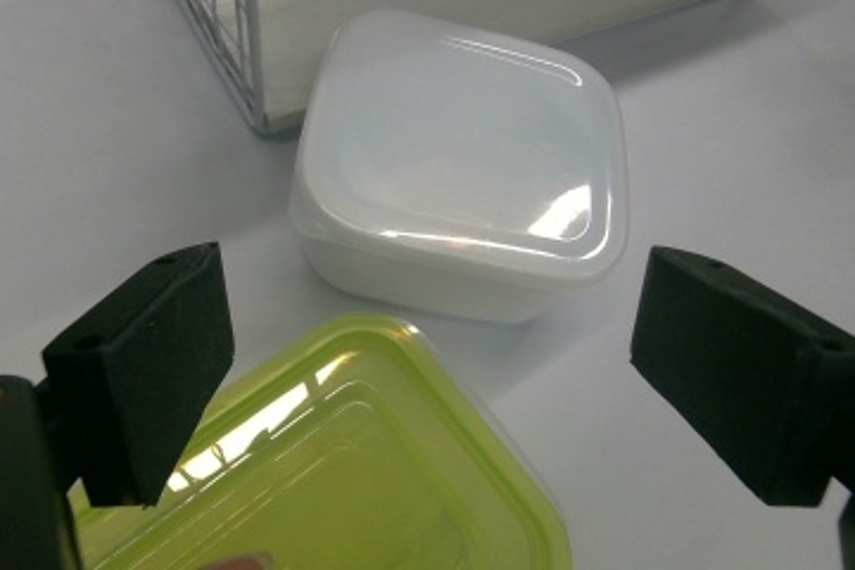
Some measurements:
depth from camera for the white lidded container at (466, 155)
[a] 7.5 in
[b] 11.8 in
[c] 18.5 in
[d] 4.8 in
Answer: a
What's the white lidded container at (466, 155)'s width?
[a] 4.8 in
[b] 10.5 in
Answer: a
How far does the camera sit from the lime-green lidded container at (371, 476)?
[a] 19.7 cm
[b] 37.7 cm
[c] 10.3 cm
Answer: a
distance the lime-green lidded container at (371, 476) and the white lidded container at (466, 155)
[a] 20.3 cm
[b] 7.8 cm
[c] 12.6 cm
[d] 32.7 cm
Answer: c
